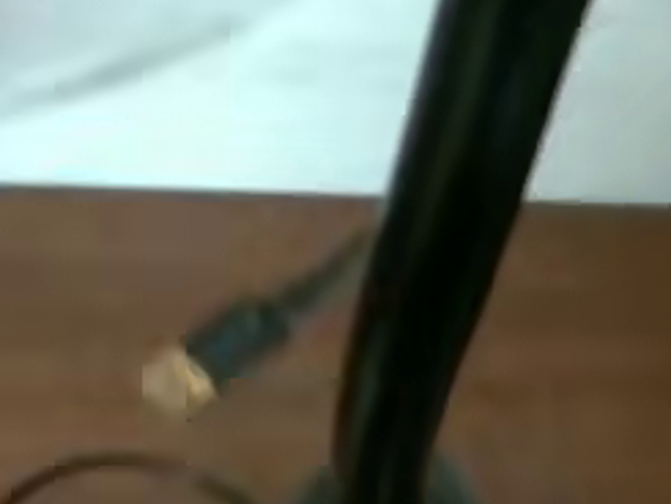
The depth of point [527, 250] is 19.3 in.
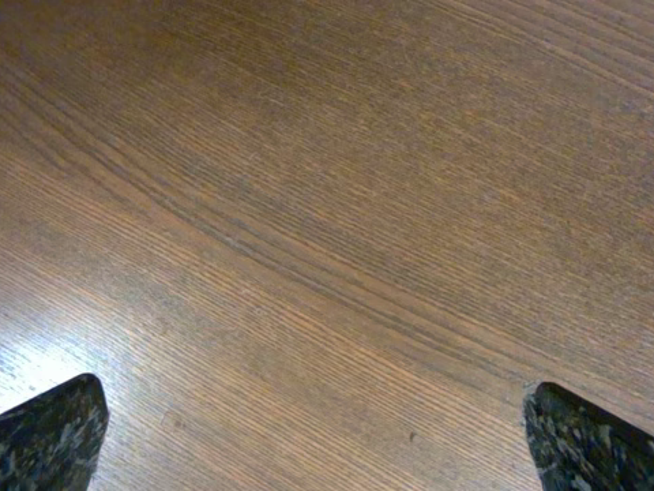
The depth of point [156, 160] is 9.8 in.
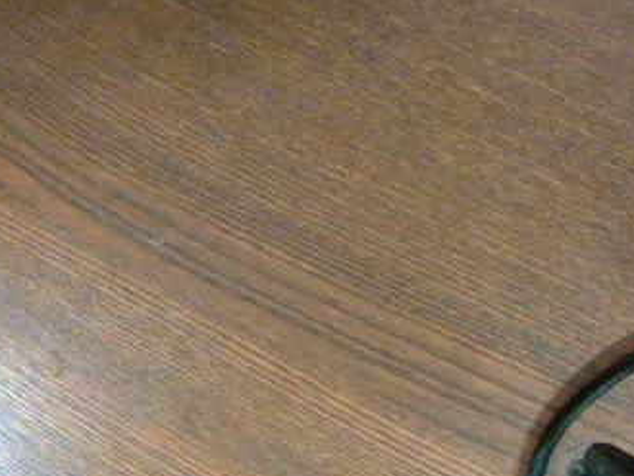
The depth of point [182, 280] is 9.3 in.
